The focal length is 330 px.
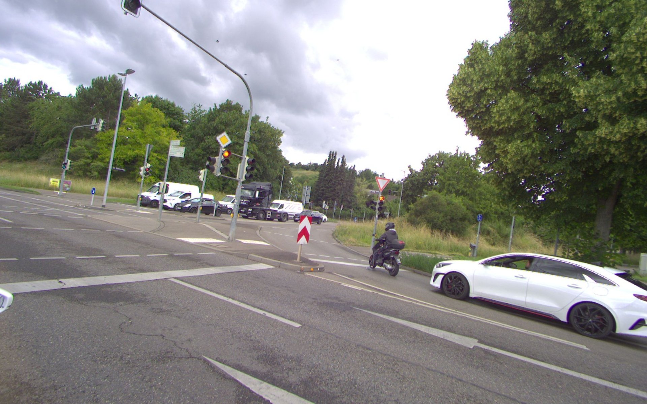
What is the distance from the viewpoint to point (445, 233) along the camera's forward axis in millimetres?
26254

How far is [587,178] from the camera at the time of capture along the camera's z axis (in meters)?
10.4

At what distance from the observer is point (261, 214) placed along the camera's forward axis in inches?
1320

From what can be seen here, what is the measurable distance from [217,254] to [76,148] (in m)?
45.6

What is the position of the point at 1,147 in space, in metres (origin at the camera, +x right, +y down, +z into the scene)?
(-50.92, -9.58, 52.33)

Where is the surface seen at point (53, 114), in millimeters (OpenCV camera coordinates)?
(-40314, -13833, 49414)

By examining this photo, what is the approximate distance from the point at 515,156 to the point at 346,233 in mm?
16242

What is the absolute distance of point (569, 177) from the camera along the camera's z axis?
9485 mm

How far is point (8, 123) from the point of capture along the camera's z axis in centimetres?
5328

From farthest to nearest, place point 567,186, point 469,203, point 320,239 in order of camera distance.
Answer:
point 469,203 > point 320,239 > point 567,186

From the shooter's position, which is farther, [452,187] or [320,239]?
[452,187]

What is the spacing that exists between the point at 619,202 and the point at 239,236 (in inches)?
532

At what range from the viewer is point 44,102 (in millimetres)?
53616

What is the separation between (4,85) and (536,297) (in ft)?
323

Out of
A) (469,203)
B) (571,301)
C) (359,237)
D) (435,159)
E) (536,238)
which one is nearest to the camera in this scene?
(571,301)

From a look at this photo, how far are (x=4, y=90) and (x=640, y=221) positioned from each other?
320 feet

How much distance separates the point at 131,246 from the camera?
8618 millimetres

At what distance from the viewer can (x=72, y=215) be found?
1409cm

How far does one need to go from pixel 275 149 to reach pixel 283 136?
3.31m

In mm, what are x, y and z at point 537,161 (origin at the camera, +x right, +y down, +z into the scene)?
(6056, -1376, 9477)

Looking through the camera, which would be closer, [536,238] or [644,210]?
[644,210]

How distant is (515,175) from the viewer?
1141 cm

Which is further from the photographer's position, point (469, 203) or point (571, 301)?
point (469, 203)
